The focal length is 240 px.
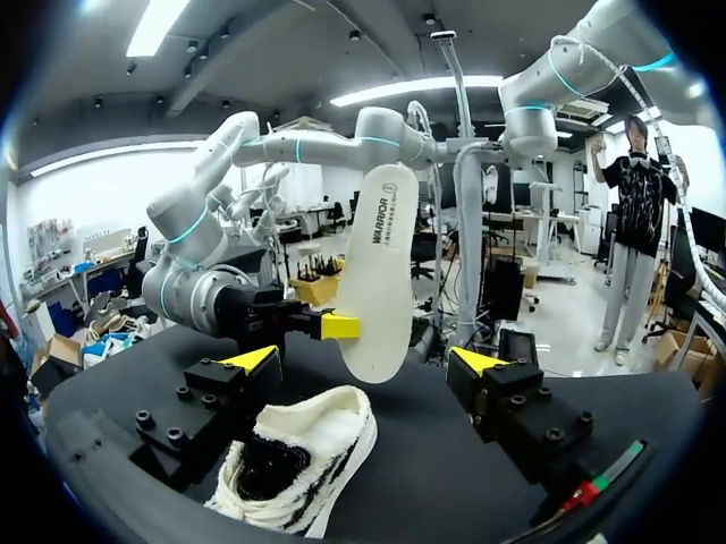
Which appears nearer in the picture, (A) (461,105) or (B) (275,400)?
(B) (275,400)

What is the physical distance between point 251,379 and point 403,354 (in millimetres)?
188

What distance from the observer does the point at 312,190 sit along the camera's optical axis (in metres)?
6.069

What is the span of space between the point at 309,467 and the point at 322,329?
146mm

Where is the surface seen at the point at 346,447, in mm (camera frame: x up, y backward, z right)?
(-130, -136, -14)

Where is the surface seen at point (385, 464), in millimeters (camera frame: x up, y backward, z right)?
(-205, -184, 20)

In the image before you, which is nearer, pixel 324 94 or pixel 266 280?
pixel 266 280

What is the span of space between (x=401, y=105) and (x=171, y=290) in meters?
5.319

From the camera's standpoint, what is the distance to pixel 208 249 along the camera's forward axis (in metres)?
0.338

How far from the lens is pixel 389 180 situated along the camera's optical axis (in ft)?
0.870

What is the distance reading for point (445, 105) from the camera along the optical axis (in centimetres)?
401.1

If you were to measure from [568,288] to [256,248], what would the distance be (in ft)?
10.686

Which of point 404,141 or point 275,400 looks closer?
point 275,400

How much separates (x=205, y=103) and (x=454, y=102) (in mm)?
4904

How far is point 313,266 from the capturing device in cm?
259.5

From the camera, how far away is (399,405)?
10.58 inches

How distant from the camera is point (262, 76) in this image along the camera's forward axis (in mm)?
2794

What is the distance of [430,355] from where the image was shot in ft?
3.876

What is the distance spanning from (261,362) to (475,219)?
0.973 meters

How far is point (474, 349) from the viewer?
1.086 meters

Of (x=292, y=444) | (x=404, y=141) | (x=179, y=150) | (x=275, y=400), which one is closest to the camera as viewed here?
(x=292, y=444)

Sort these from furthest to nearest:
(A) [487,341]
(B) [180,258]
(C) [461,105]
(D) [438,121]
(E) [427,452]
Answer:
(D) [438,121], (A) [487,341], (C) [461,105], (B) [180,258], (E) [427,452]

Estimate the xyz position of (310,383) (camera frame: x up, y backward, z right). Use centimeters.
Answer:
(-17.3, -31.6, -8.1)
